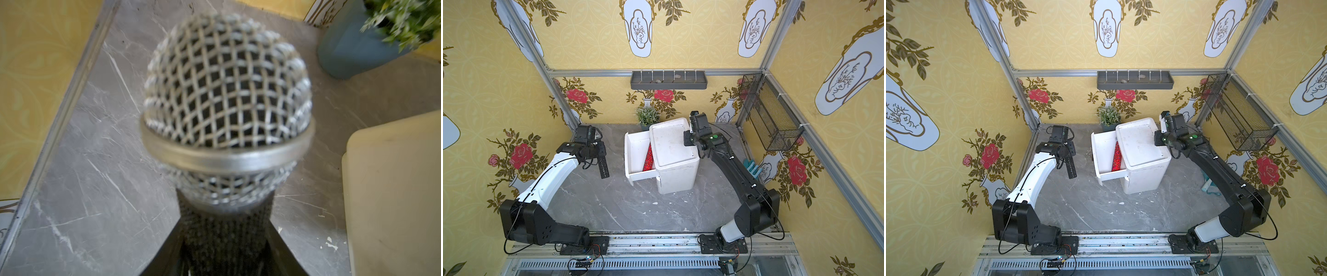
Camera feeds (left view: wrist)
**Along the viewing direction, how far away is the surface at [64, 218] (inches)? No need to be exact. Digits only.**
10

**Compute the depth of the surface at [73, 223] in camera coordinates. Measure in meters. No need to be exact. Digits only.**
0.25

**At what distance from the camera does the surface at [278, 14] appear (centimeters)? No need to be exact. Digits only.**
37

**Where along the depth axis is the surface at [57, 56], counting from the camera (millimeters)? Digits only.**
299

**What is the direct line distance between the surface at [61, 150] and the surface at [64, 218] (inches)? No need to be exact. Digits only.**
4

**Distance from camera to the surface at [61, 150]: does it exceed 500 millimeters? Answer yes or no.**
No

